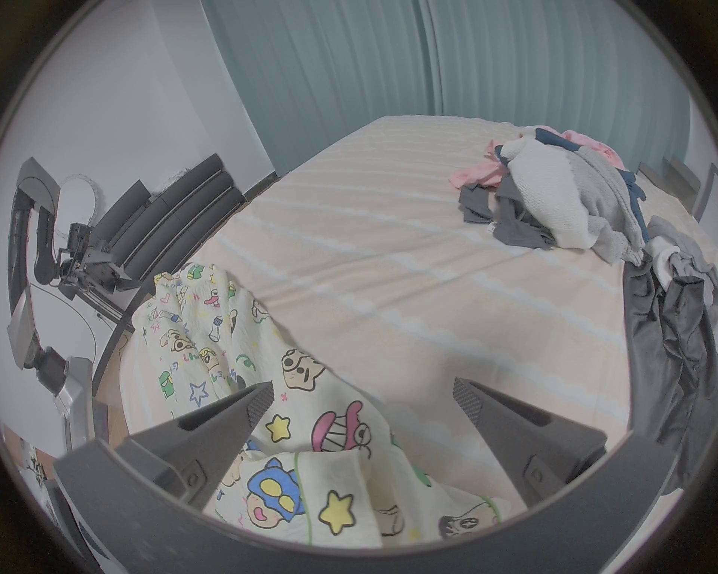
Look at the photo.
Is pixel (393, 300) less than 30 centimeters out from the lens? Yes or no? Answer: Yes
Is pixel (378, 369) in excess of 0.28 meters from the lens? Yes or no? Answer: No
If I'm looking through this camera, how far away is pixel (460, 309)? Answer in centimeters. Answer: 17.5
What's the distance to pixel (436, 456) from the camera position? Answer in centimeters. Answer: 11.0
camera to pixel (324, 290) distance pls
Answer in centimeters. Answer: 22.4
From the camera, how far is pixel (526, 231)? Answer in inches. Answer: 7.8
